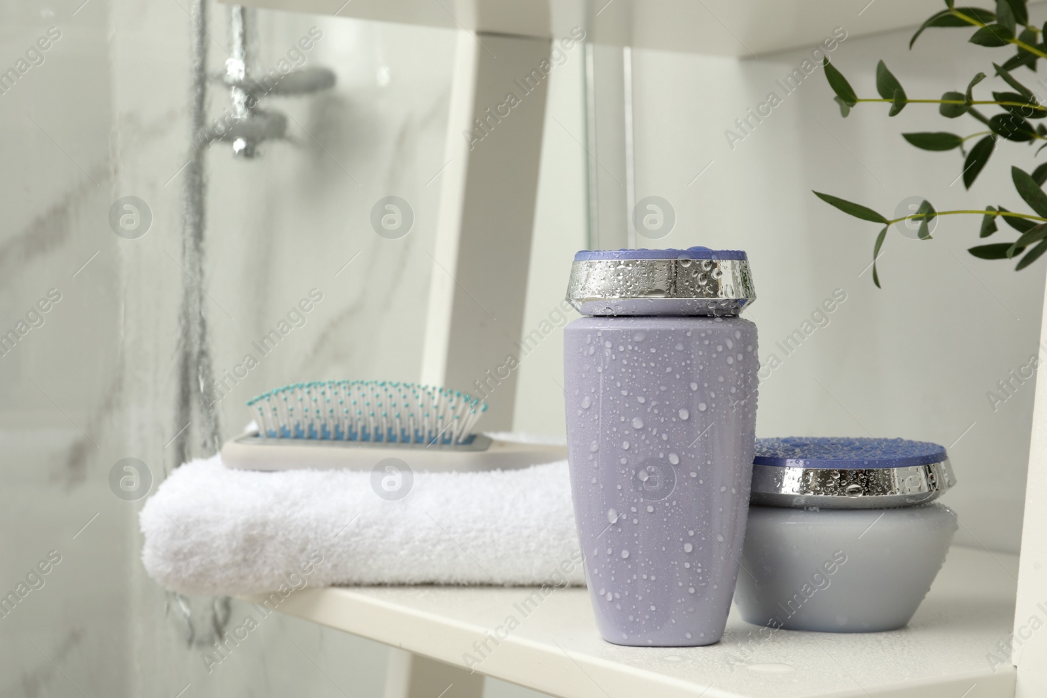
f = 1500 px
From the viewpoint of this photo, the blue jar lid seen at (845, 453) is seventy centimetres away.
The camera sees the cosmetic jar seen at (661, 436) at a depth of sixty-three centimetres.
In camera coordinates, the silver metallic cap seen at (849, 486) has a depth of sixty-six centimetres.
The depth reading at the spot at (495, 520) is seventy-seven centimetres.
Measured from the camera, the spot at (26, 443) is one hundred three centimetres away.
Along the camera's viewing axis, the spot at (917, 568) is sixty-six centimetres out.
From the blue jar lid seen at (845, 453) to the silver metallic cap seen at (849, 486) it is four centimetres.
